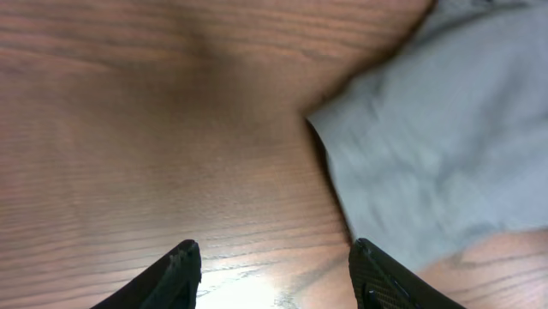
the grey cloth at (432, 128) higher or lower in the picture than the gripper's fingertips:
higher
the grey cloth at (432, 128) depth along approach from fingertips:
0.20 m
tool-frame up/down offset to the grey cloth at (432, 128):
down 0.03 m
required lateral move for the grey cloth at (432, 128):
right
